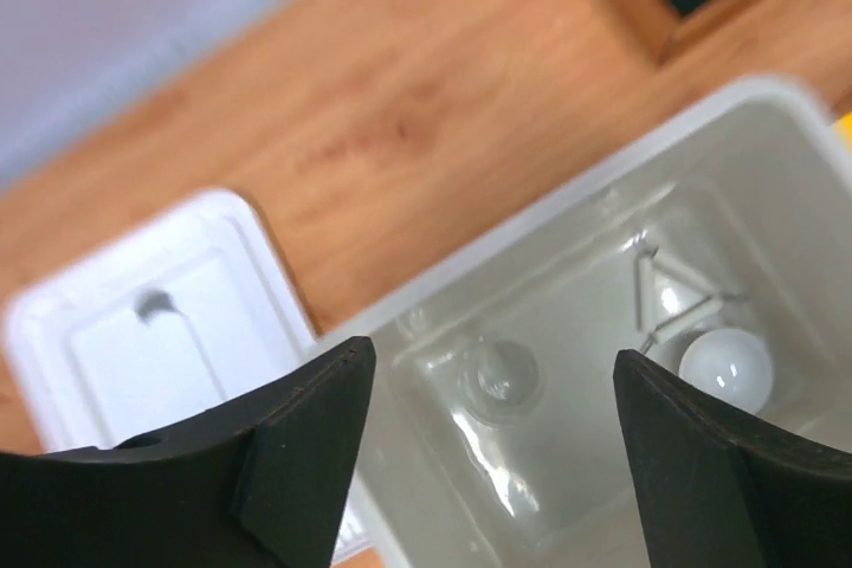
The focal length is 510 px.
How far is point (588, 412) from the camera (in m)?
0.37
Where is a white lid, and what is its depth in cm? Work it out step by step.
Pixel: (161, 342)
Endpoints: (20, 388), (282, 266)
Apparent span = sqrt((282 - 20)^2 + (388 - 266)^2) = 289 px
Actual span: about 23.0 cm
Distance = focal length * actual span / apparent span = 510 * 23.0 / 289 = 40.6 cm
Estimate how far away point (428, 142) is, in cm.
39.0
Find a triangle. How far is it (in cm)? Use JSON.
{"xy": [676, 303], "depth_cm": 37.0}
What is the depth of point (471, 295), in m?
0.29
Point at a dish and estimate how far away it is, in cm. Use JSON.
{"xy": [725, 367], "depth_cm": 34.9}
